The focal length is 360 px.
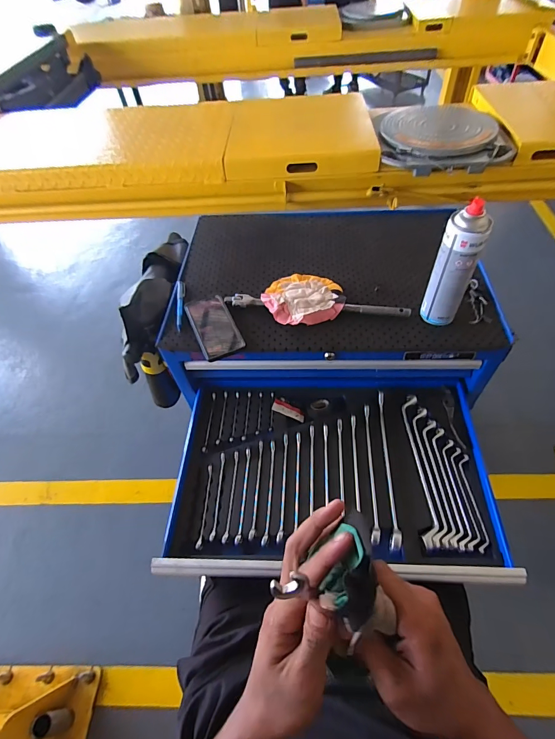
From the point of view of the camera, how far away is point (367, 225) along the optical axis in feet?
2.691

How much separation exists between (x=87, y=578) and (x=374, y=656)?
4.401ft

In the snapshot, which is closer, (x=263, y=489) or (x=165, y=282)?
(x=263, y=489)

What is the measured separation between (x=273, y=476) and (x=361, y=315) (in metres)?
0.356

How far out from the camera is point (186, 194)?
1.095 m

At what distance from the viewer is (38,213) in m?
1.256

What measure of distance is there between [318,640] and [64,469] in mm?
1723

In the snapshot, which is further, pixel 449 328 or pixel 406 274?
pixel 406 274

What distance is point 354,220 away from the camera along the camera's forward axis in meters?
0.849

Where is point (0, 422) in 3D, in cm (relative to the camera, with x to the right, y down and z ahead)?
(-130.0, 25.9, 175.1)

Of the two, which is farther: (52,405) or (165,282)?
(52,405)

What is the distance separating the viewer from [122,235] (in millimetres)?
2629

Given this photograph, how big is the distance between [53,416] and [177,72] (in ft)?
6.336

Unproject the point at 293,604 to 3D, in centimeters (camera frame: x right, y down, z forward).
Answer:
(1.3, 17.4, 25.3)

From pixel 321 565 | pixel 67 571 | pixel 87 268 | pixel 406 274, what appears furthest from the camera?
pixel 87 268

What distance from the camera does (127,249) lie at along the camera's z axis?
2565 mm

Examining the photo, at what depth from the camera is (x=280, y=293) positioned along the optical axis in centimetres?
74.7

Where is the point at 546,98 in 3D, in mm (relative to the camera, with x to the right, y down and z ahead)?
(979, -977, 1334)

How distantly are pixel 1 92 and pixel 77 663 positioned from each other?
206.7 centimetres

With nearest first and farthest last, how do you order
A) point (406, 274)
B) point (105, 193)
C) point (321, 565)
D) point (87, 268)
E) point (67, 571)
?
point (321, 565)
point (406, 274)
point (105, 193)
point (67, 571)
point (87, 268)

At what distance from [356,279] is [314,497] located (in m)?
0.452

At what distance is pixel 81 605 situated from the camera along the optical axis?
1196 millimetres

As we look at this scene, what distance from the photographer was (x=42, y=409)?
1827mm
